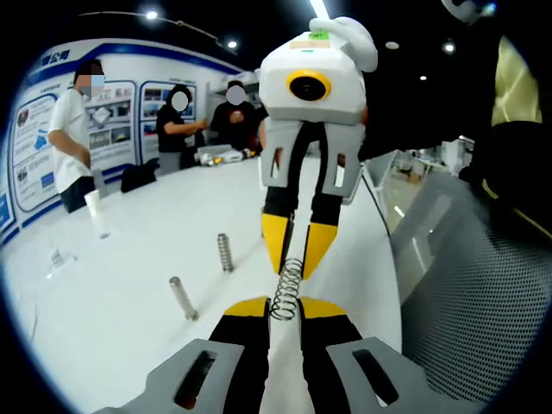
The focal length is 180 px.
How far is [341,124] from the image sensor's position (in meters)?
0.129

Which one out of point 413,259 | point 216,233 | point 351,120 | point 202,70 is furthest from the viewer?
point 202,70

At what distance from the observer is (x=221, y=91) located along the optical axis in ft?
8.194

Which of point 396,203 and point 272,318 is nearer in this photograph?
point 272,318

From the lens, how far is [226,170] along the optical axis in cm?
103.3

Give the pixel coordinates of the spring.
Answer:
(288,290)

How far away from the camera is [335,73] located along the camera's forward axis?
7.8cm

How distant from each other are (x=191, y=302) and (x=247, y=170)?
0.897 m

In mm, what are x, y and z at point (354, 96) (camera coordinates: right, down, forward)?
(48, -75, 94)

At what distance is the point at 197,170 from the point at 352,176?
1.172 metres

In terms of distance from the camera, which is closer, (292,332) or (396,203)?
(292,332)

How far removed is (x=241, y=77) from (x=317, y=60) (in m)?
3.022

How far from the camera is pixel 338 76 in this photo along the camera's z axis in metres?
0.080

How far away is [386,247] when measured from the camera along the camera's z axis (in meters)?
0.299

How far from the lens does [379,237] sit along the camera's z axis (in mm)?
331

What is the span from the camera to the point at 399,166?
12.704 ft

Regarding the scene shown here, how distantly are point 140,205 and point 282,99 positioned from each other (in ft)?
2.037

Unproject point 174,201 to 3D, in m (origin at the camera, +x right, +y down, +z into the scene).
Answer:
(-0.346, -0.035, 0.525)
